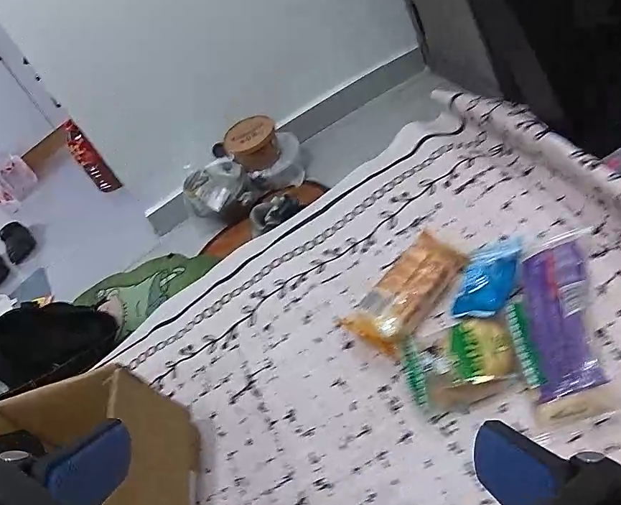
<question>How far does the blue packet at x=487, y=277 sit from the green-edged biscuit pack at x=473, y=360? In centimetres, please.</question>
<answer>6.0cm</answer>
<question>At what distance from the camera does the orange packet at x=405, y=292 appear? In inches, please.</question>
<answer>14.1in</answer>
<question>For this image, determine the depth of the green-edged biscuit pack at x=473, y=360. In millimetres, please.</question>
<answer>306mm</answer>
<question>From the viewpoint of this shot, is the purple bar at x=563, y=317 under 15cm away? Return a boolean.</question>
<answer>false</answer>
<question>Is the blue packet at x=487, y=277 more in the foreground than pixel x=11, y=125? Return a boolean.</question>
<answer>true</answer>
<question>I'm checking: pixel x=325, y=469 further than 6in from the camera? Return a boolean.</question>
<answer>true</answer>
